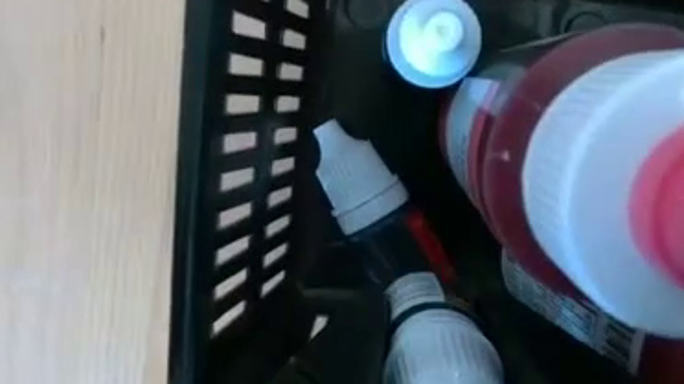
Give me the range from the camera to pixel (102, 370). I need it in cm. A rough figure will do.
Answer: 17 cm
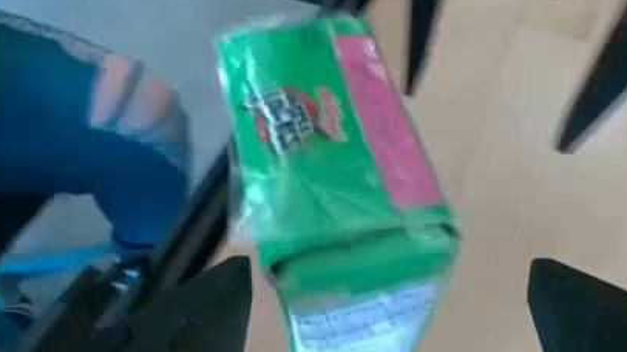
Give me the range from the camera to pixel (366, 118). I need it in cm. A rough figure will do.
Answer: 11 cm
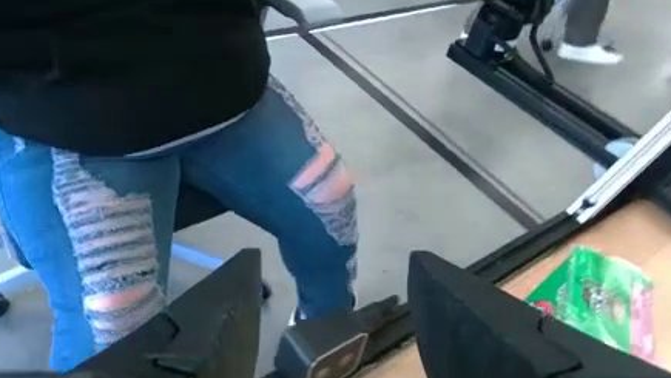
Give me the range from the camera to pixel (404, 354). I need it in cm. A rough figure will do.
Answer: 35 cm
